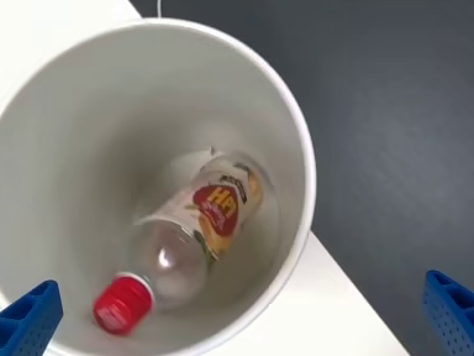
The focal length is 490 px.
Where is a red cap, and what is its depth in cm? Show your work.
Pixel: (125, 300)
Edge pixels: (101, 326), (143, 282)
Size in the image = √((143 - 101)² + (326 - 282)²) = 61 px
True size ≈ 3.6 cm
Distance from the camera = focal length · true size / size in the image = 490 · 3.6 / 61 = 28.9 cm
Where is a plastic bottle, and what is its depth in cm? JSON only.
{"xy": [174, 254], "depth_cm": 31.9}
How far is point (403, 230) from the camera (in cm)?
121.0
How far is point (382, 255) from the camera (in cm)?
119.9
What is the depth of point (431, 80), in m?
1.311
